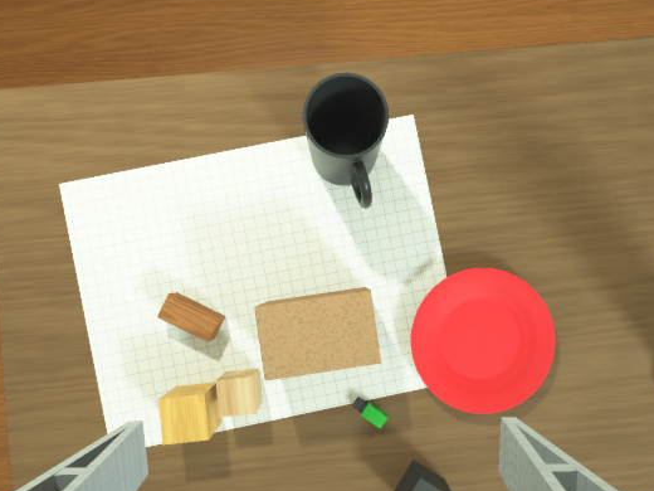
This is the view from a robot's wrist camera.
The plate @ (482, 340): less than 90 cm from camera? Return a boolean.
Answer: True
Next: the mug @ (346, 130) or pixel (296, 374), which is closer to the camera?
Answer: pixel (296, 374)
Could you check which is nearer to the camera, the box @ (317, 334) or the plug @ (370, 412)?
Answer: box
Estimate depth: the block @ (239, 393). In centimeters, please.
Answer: 41.5
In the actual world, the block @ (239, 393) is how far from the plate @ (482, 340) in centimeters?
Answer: 26.2
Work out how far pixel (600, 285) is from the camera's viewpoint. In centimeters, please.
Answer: 44.8
